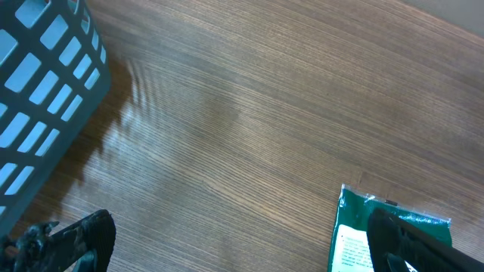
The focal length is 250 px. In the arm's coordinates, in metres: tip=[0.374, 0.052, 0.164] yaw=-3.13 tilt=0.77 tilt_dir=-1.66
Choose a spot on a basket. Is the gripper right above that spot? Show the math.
Basket: pixel (54, 71)
Spot straight below the gripper: (224, 217)
Offset right in the image ≈ -0.136 m
Offset up in the image ≈ 0.105 m
Image right, in the arm's axes = (cos(yaw), sin(yaw)) = (cos(-3.13), sin(-3.13)) = (-1.000, -0.012)
Image up, in the arm's axes = (-sin(yaw), cos(yaw)) = (0.012, -1.000)
Move = offset right * image right + offset up * image up = -0.136 * (-1.000, -0.012) + 0.105 * (0.012, -1.000) = (0.137, -0.103) m
Target = tip + move = (0.374, 0.052) + (0.137, -0.103) = (0.511, -0.051) m
Distance to move = sqrt(0.137^2 + (-0.103)^2) = 0.171 m
Lined up (within 0.02 m)? 0.171 >= 0.02, so no
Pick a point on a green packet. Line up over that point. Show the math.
Green packet: pixel (349, 259)
Spot straight below the gripper: (224, 217)
Offset right in the image ≈ 0.133 m
Offset up in the image ≈ -0.041 m
Image right, in the arm's axes = (cos(yaw), sin(yaw)) = (cos(-3.13), sin(-3.13)) = (-1.000, -0.012)
Image up, in the arm's axes = (-sin(yaw), cos(yaw)) = (0.012, -1.000)
Move = offset right * image right + offset up * image up = 0.133 * (-1.000, -0.012) + (-0.041) * (0.012, -1.000) = (-0.133, 0.039) m
Target = tip + move = (0.374, 0.052) + (-0.133, 0.039) = (0.241, 0.091) m
Distance to move = sqrt((-0.133)^2 + 0.039^2) = 0.139 m
Already lined up (within 0.02 m)? 0.139 >= 0.02, so no
